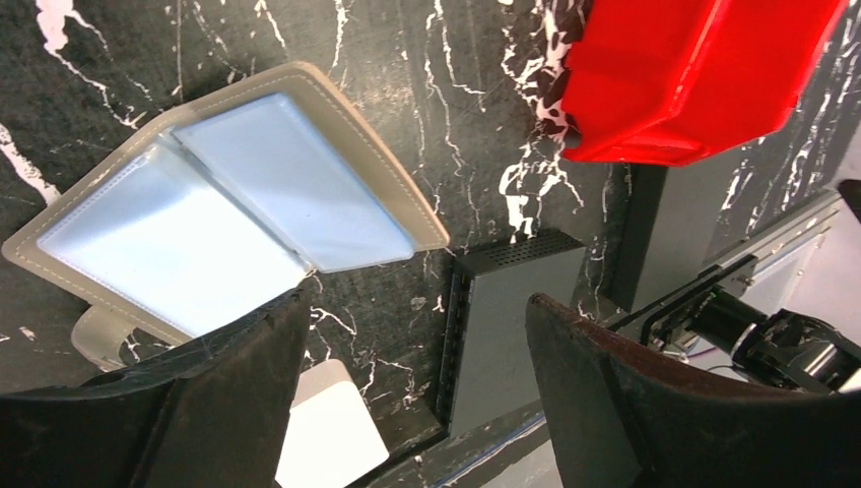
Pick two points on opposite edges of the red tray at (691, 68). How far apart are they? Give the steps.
Real size ≈ 13.5 cm
Edges: (568, 82), (805, 82)
Size in the image = 805 - 568 = 237 px
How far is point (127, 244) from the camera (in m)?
0.18
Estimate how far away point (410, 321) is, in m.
0.30
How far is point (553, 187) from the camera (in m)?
0.31
